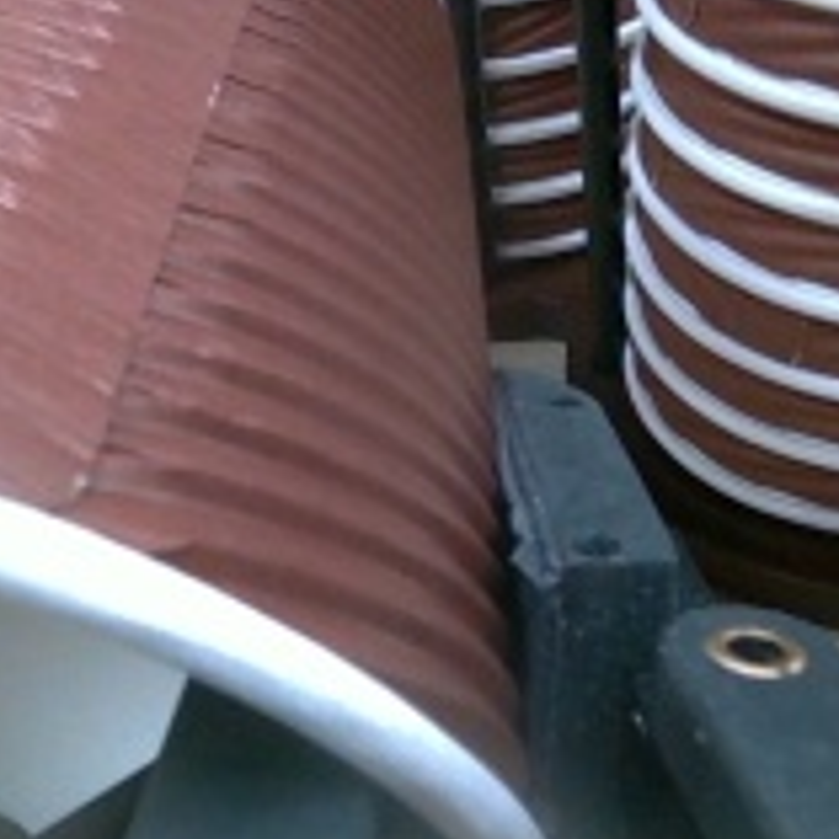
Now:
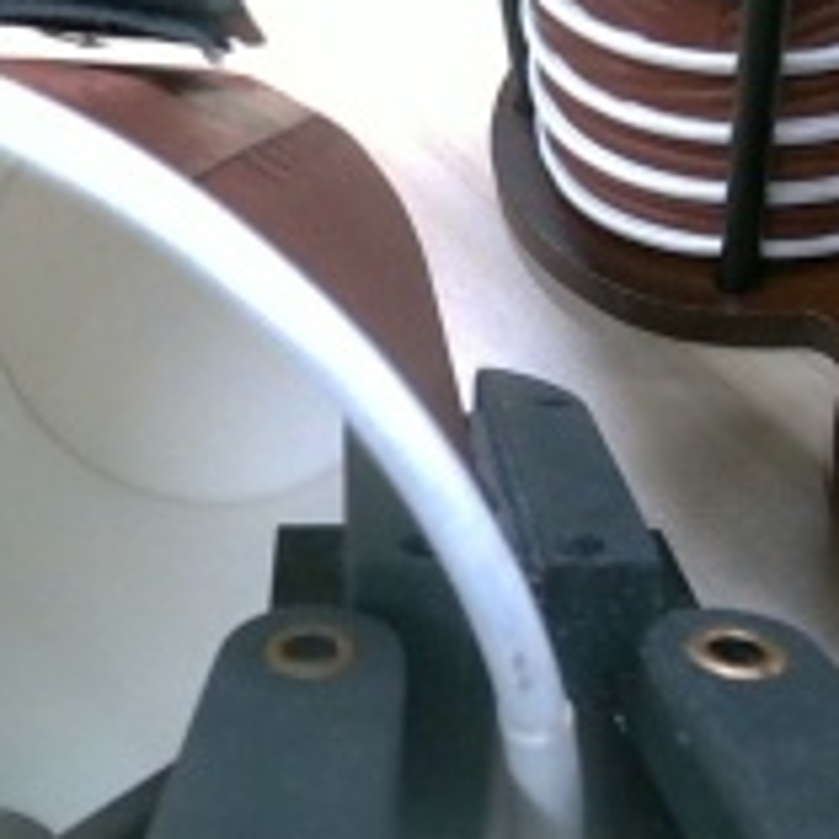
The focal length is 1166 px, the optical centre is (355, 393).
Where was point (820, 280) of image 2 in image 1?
[549, 276]
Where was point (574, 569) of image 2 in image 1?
on the gripper
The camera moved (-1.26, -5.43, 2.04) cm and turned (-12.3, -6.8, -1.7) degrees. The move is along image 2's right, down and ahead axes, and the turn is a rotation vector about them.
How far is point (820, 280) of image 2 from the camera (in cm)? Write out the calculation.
In image 1: (549, 276)
Lens distortion: small
Corrected for the turn = (549, 276) rotated by (12.3, 6.8, 1.7) degrees = (716, 14)
Disparity in y = 14 − 280 = -266 px
Pixels from centre = 14 − 393 = -379 px
Depth = (focal length × move down − pixels from centre × move ahead) / disparity = (1166 × (-5.43) − (-379) × 2.04) / (-266) = (-6331.38 − (-773.16)) / (-266) = -5558.22 / (-266) = 20.9 cm
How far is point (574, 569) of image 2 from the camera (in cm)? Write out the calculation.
In image 1: it moves with the camera, so can't triangulate
Estimated depth ≈ 7.7 cm
